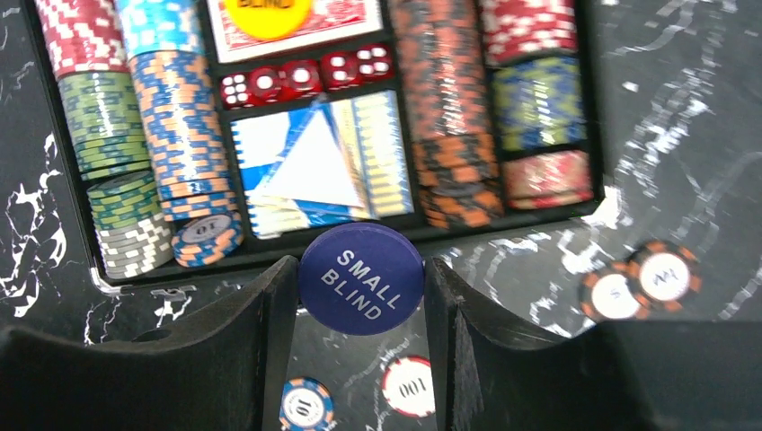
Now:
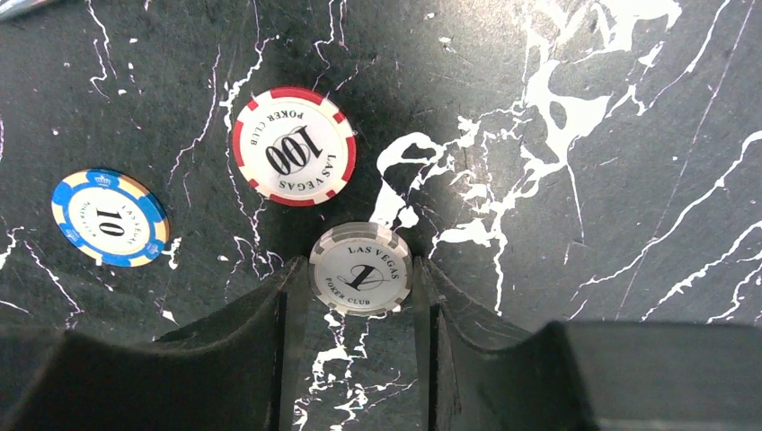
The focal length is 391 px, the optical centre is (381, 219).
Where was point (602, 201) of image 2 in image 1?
out of view
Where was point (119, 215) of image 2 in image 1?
[310, 405]
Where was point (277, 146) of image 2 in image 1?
[405, 383]
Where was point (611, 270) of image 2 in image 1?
out of view
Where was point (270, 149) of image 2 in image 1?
[401, 384]
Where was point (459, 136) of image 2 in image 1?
hidden
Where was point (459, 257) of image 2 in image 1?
out of view
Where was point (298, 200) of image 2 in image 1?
[409, 412]
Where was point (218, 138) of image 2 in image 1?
[375, 374]
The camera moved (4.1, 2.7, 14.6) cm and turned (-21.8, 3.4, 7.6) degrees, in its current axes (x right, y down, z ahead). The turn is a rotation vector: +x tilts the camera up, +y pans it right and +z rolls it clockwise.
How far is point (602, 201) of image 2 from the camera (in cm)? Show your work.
Match in image 1: out of view, so can't triangulate
Estimated depth ≈ 13.7 cm
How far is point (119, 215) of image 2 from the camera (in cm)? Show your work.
Match in image 1: (310, 405)
Lens distortion: small
Corrected for the turn = (310, 405) rotated by (21.8, -3.4, -7.6) degrees = (308, 253)
Shift in x = 308 - 119 = 189 px
Pixels from centre = 308 - 381 = -73 px
Depth = (focal length · move right - pixels from centre · move ahead) / shift = (391 · 4.1 - (-73) · 14.6) / 189 = (1603.1 - (-1065.8)) / 189 = 2668.9 / 189 = 14.1 cm
